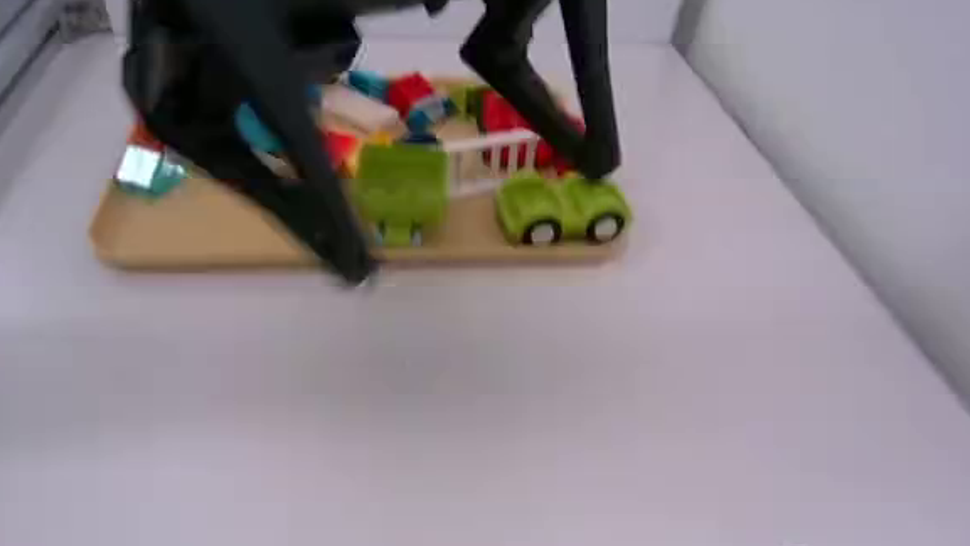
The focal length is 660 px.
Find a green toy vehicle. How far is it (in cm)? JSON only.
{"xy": [541, 209], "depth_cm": 46.3}
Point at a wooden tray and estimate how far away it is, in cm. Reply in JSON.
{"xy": [201, 226], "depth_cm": 47.3}
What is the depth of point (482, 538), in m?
0.325
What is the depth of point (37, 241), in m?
0.455
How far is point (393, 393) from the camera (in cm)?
38.3
